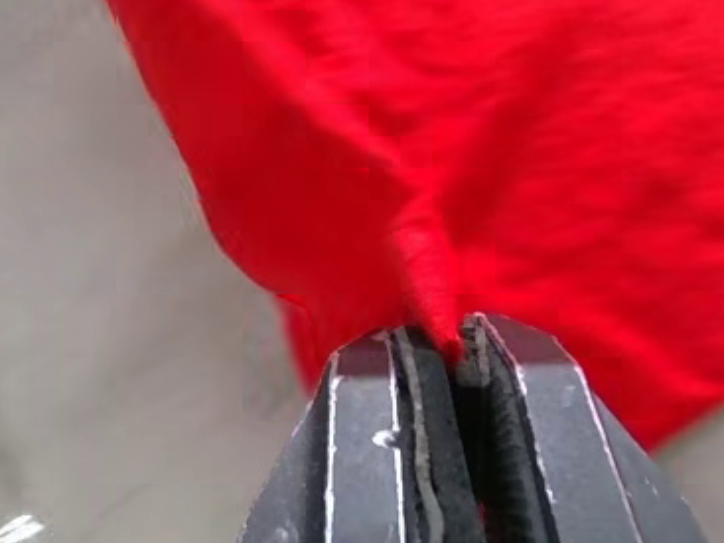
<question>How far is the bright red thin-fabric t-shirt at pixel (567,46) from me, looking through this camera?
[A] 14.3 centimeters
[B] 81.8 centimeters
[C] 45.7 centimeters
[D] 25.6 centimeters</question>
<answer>A</answer>
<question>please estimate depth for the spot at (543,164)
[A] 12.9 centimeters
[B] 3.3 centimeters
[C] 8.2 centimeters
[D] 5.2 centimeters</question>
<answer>A</answer>
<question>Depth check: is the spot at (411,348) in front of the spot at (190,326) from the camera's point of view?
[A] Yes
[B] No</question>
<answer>A</answer>
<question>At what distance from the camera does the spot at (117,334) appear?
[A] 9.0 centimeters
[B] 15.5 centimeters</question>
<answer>B</answer>
